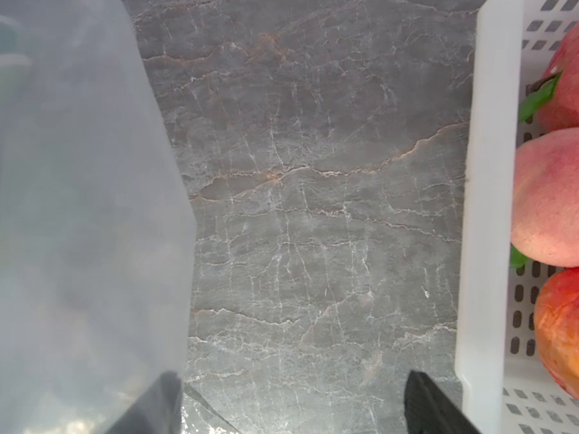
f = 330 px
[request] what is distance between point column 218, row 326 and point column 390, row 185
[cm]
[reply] Straight line: 15.8 centimetres.
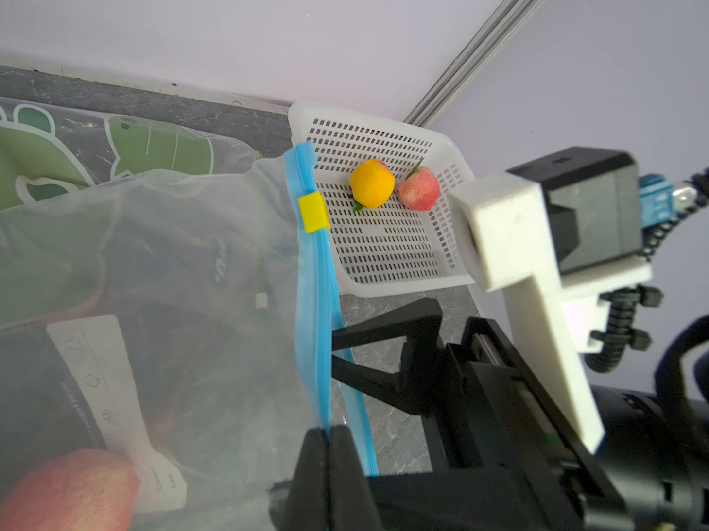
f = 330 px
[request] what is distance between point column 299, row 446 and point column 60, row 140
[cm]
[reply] Straight line: 34.9 centimetres.
